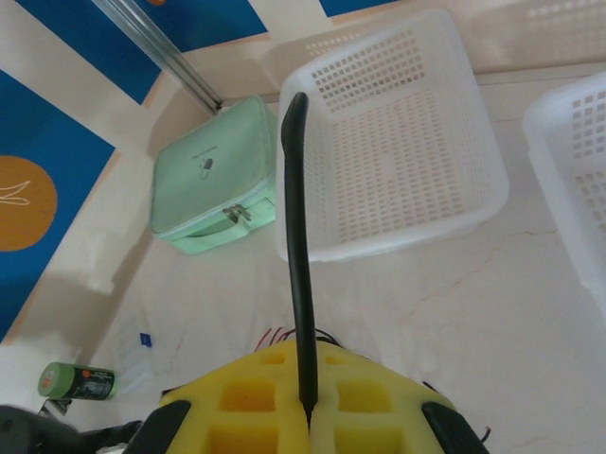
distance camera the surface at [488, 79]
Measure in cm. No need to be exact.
56 centimetres.

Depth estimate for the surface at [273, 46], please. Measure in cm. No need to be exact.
69 centimetres.

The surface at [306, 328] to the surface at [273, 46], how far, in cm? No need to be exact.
72 centimetres.

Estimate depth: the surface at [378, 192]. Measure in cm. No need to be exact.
54 centimetres.

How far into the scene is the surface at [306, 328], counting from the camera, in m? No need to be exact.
0.07 metres.

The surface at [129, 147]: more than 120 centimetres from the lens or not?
No.

